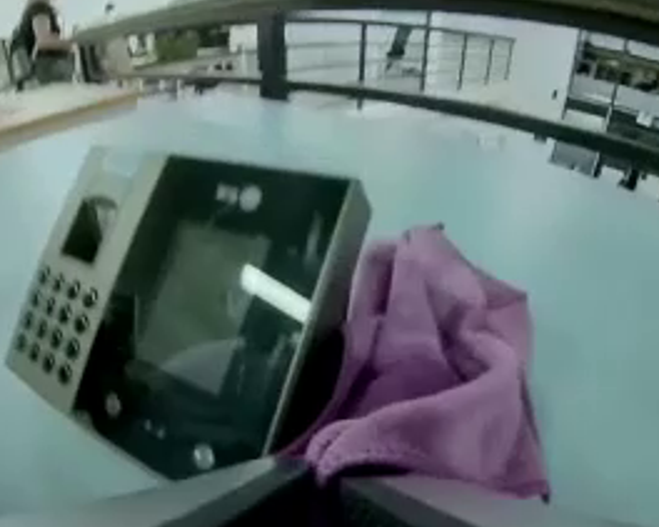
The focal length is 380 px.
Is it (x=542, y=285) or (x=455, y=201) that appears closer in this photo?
(x=542, y=285)

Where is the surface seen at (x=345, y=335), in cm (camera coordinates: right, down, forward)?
(0.6, 2.7, 14.0)

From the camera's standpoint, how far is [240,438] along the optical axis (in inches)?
5.04

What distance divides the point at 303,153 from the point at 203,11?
802mm

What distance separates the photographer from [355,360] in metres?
0.14

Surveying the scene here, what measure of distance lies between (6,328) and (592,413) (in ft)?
1.24

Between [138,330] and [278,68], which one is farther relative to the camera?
[278,68]

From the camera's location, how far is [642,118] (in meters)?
5.04

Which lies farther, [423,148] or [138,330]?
[423,148]

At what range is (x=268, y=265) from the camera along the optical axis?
13.7cm

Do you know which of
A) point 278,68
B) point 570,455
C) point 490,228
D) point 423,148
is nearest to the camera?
point 570,455

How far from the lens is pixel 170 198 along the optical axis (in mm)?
154

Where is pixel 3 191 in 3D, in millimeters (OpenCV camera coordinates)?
(-458, -104, 422)

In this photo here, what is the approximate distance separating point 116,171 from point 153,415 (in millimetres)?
118

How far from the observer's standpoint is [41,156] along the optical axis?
54.0 centimetres

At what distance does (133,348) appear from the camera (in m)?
0.14

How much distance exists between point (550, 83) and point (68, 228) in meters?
7.40

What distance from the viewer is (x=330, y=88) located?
2.705 feet

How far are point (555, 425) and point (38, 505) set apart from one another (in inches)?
9.94

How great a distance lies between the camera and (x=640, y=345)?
0.22 m

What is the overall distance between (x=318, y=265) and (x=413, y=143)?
18.54 inches

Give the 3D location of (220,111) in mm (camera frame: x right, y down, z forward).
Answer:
(-226, -320, 738)

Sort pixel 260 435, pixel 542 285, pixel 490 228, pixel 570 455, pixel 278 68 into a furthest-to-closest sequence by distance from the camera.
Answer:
pixel 278 68
pixel 490 228
pixel 542 285
pixel 570 455
pixel 260 435
